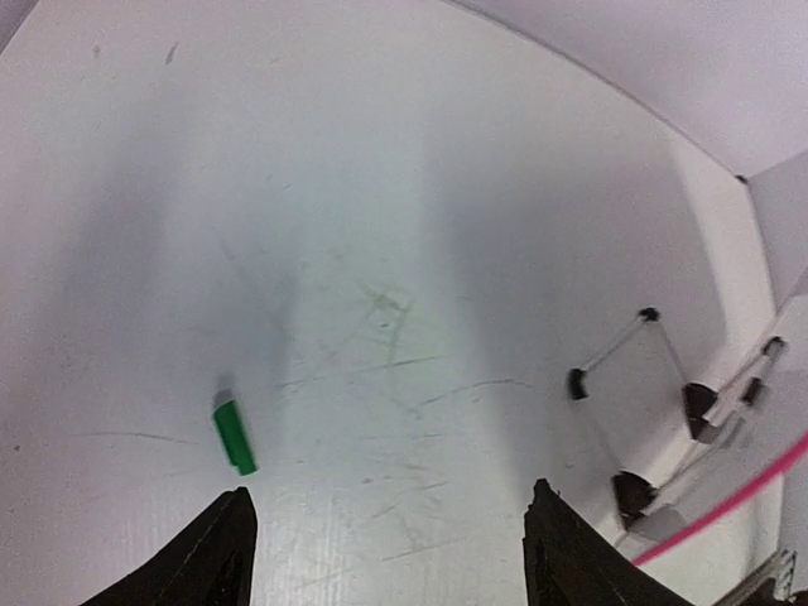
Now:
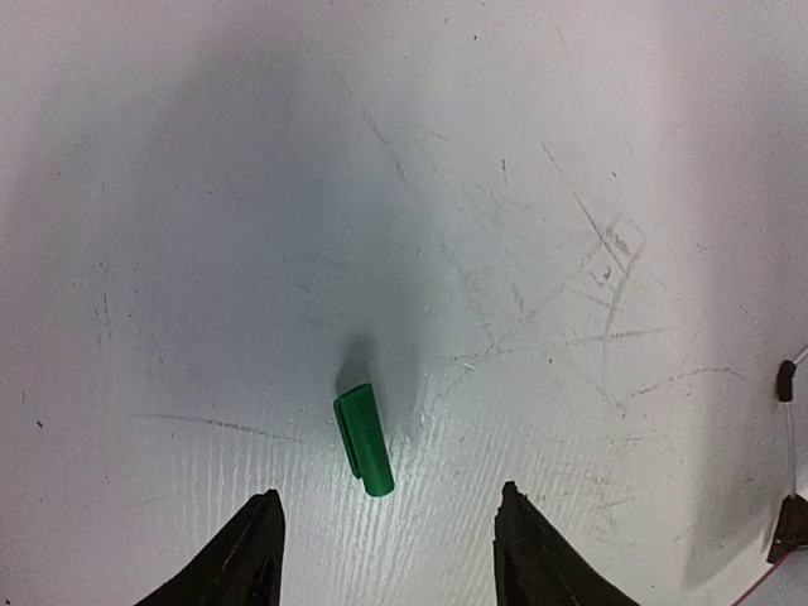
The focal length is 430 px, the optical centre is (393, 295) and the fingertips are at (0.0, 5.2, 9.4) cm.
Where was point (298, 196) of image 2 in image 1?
[180, 290]
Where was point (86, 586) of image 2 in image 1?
[51, 575]
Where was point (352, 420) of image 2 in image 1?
[226, 426]
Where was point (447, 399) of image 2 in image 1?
[284, 411]
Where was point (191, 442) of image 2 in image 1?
[124, 450]
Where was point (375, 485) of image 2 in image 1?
[246, 470]
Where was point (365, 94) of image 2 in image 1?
[214, 228]
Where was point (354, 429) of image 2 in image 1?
[228, 432]
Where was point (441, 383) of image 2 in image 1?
[278, 400]
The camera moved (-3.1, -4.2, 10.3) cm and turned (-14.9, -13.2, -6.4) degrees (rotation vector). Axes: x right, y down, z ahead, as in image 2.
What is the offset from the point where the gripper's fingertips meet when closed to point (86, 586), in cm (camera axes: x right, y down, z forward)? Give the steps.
Same point in image 1: (51, 575)
Lens distortion: large, but it has little effect on this depth
With the camera's turn undone = (51, 575) rotated by (14.9, 13.2, 6.4) degrees = (198, 387)
Shift in y = 387 - 586 = -199 px
Pixels from centre = 387 - 295 = 92 px
Depth = (focal length × move down - pixels from centre × move ahead) / shift = (430 × (-4.2) - 92 × 10.3) / (-199) = (-1806 - 947.6) / (-199) = -2753.6 / (-199) = 13.8 cm
Right of the camera ≈ -14.9 cm
Down from the camera ≈ 14.2 cm
Offset = (right, down, depth) - fingertips = (-14.9, 14.2, 13.8) - (0.0, 5.2, 9.4) = (-14.9, 9.0, 4.4) cm
Between the fingers? no
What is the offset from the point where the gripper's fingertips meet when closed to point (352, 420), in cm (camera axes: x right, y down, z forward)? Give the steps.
Same point in image 1: (226, 426)
Lens distortion: large, but it has little effect on this depth
With the camera's turn undone = (226, 426) rotated by (14.9, 13.2, 6.4) degrees = (331, 294)
Shift in y = 294 - 420 = -126 px
Pixels from centre = 294 - 295 = -1 px
Depth = (focal length × move down - pixels from centre × move ahead) / shift = (430 × (-4.2) - (-1) × 10.3) / (-126) = (-1806 - (-10.3)) / (-126) = -1795.7 / (-126) = 14.3 cm
Right of the camera = (x - centre x) × depth / focal length = (352 - 393) × 14.3 / 430 = -1.4 cm
Down from the camera = (y - centre y) × depth / focal length = (420 - 295) × 14.3 / 430 = 4.2 cm
Offset = (right, down, depth) - fingertips = (-1.4, 4.2, 14.3) - (0.0, 5.2, 9.4) = (-1.4, -1.0, 4.9) cm
Between the fingers? no
